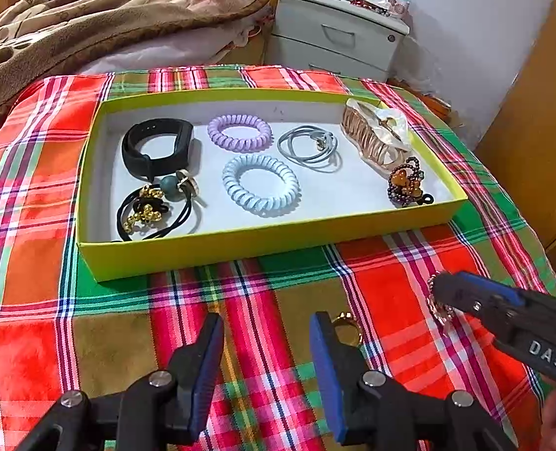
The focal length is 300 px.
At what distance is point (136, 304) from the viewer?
0.14 metres

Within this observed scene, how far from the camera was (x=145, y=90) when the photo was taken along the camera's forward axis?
10.75 inches

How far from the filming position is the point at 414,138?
10.58 inches

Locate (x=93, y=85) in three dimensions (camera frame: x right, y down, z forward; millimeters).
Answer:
(-204, -161, 268)

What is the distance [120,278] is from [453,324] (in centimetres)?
21.7

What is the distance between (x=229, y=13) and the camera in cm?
60.0

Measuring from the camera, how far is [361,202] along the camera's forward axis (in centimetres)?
22.9

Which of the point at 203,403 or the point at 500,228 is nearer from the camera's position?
the point at 203,403

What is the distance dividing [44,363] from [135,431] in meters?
0.10

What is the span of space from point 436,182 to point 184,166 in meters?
0.22

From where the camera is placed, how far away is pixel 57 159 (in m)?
0.19

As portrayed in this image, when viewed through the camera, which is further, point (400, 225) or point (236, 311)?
point (400, 225)

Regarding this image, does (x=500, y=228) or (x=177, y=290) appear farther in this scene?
(x=500, y=228)

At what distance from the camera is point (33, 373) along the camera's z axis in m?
0.10

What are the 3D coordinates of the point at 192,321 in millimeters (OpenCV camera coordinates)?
(-43, 48, 143)

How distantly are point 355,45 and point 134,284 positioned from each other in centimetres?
90.3

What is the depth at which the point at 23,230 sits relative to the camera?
0.484ft

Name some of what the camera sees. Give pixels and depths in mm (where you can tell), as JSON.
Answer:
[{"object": "pale blue coil hair tie", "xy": [261, 184]}, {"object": "gold ring", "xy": [346, 328]}, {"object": "grey nightstand", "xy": [339, 28], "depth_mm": 745}, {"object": "lilac coil hair tie", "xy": [240, 131]}, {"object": "brown blanket", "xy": [24, 33]}, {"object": "black wristband", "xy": [157, 146], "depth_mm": 222}]
